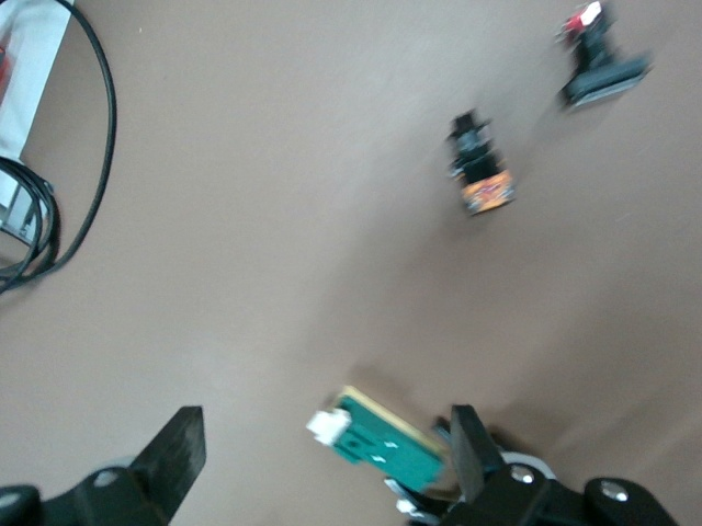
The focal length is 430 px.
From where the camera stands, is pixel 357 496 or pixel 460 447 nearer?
pixel 460 447

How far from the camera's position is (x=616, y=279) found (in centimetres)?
36.3

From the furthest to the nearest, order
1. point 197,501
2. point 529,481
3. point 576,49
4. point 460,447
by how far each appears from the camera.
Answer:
point 197,501
point 576,49
point 460,447
point 529,481

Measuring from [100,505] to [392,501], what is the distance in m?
0.431

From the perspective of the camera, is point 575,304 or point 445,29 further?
point 575,304

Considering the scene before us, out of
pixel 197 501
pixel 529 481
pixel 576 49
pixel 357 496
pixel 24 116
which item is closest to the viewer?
pixel 529 481

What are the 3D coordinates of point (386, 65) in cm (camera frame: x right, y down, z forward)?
(2.7, -16.3, 34.4)

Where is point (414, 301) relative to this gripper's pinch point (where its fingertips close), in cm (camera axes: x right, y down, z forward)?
(6.7, -2.5, 23.2)

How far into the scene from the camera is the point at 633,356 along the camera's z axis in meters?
0.379

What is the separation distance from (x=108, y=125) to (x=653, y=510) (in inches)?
18.09

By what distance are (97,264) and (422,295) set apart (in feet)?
1.094

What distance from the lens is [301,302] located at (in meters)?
0.413

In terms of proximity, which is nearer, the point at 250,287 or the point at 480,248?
the point at 480,248

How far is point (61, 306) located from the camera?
0.456 meters

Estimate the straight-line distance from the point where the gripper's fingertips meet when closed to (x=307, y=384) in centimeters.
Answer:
28.2

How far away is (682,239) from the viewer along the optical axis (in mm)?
347

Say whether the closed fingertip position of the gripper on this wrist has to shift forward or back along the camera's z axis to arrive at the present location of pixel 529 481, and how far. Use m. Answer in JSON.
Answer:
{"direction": "back", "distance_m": 0.064}

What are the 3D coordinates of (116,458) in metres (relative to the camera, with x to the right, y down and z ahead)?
(-0.284, 0.233, 0.504)

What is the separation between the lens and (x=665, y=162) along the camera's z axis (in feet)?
1.093

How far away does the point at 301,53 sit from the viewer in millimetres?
352

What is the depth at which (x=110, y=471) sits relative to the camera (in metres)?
0.108

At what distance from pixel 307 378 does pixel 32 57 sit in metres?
0.398

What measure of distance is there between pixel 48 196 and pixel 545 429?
542mm

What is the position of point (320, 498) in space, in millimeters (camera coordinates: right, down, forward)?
(-37, 263, 475)

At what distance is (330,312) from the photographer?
411mm

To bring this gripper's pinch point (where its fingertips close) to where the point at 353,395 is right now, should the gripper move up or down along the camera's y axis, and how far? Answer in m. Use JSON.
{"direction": "down", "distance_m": 0.070}

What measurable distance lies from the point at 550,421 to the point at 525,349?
81 millimetres
